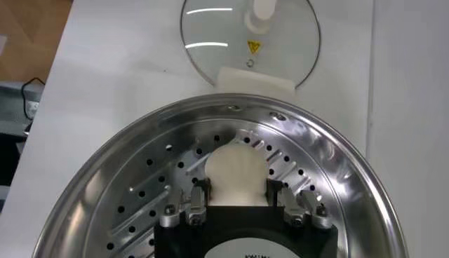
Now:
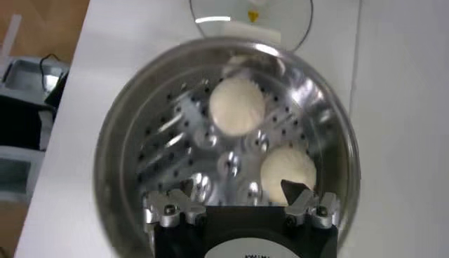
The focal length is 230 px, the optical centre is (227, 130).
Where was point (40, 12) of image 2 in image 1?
[27, 33]
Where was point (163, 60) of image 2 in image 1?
[136, 127]
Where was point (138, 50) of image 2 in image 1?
[121, 86]
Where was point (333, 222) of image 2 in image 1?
on the gripper
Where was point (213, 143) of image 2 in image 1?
hidden
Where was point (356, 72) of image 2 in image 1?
[372, 107]
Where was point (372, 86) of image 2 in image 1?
[390, 122]
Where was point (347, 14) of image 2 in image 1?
[358, 41]
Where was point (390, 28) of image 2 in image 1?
[406, 56]
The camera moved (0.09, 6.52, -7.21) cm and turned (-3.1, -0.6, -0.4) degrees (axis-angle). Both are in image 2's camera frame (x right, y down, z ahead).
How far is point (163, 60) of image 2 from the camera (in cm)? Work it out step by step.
Same point in image 1: (136, 127)
Lens distortion: small
Corrected for the turn = (136, 127) rotated by (3.1, 0.6, 0.4) degrees = (139, 114)
Parallax in y = 114 - 60 = 54 px
Pixels from centre = 114 - 130 = -16 px
Depth = (focal length * move down - pixels from centre * move ahead) / parallax = (230 * 6.52 - (-16) * (-7.21)) / 54 = (1499.6 - 115.36) / 54 = 1384.24 / 54 = 25.6 cm
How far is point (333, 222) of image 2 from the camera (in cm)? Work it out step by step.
Same point in image 1: it moves with the camera, so can't triangulate
Estimated depth ~ 15.1 cm
